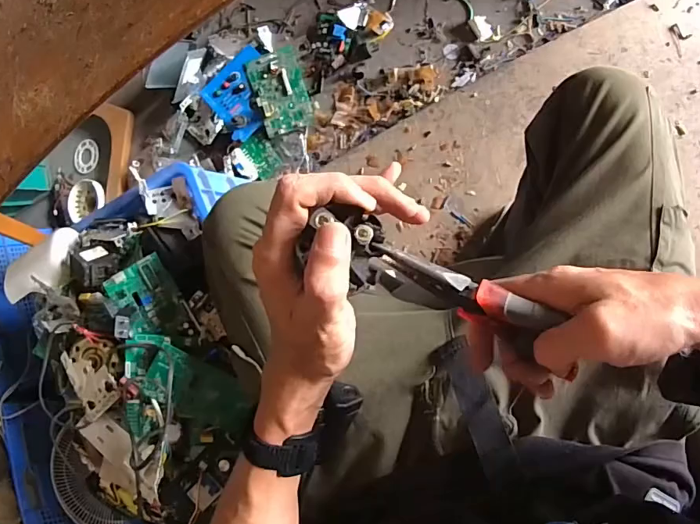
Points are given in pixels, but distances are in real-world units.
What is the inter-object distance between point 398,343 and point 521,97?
0.66 meters

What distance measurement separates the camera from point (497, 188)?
0.90 m

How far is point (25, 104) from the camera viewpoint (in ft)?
1.05

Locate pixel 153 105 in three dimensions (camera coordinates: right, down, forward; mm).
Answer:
(-489, -392, 1083)

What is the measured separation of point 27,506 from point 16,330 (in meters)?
0.43

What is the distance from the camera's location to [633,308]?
0.683 ft

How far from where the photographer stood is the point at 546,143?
482mm

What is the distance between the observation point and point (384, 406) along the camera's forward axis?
0.43m

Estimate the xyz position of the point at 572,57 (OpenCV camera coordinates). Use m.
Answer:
(0.463, -0.421, 0.853)

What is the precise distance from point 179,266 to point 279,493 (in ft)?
1.41

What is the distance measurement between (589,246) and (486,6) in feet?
2.43

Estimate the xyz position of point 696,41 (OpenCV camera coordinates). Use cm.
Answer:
(78.1, -49.0, 78.1)

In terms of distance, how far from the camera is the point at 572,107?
44.6cm

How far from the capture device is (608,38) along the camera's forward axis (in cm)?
83.4

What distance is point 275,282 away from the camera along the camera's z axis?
252mm

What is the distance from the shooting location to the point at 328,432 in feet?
1.21
